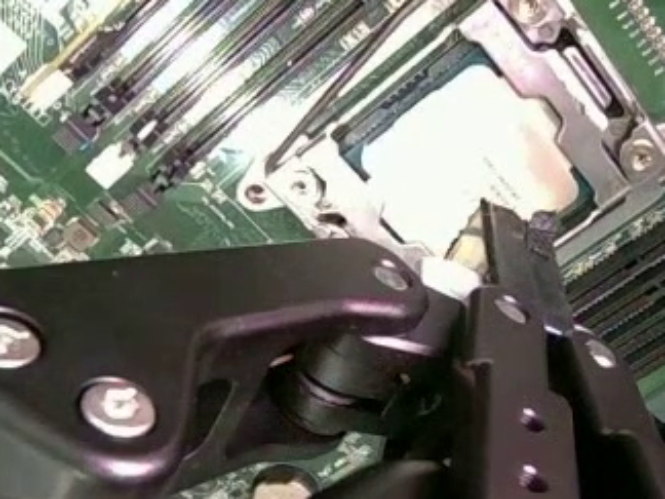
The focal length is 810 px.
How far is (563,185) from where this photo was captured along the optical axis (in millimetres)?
195

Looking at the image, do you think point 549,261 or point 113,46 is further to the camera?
point 113,46

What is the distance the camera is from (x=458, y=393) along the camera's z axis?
9.8 centimetres

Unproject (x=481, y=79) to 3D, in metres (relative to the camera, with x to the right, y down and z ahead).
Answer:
(0.034, -0.039, 0.186)

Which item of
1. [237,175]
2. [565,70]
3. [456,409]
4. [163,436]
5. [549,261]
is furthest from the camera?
[237,175]

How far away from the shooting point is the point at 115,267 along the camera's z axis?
0.295 feet

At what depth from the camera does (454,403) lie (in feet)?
0.325

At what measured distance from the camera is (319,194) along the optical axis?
20.5cm

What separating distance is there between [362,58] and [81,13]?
2.56 inches

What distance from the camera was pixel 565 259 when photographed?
0.212 meters

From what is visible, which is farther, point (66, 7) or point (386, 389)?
point (66, 7)

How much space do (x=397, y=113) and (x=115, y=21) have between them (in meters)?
0.067

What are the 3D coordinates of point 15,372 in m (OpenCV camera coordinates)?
(-0.027, 0.011, 0.072)

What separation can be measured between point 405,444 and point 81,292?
49mm

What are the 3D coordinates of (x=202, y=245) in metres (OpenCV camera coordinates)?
(-0.034, -0.001, 0.222)

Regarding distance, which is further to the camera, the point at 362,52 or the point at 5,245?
the point at 5,245

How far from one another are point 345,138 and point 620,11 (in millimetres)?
70

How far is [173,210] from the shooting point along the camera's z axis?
219 mm

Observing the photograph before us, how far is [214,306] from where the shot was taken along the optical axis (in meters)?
0.091

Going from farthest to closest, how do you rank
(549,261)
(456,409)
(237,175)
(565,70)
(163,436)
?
(237,175) > (565,70) > (549,261) > (456,409) > (163,436)

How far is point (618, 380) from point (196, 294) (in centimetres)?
6.2

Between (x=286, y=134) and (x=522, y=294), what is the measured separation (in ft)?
0.306

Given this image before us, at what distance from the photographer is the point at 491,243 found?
14.2cm
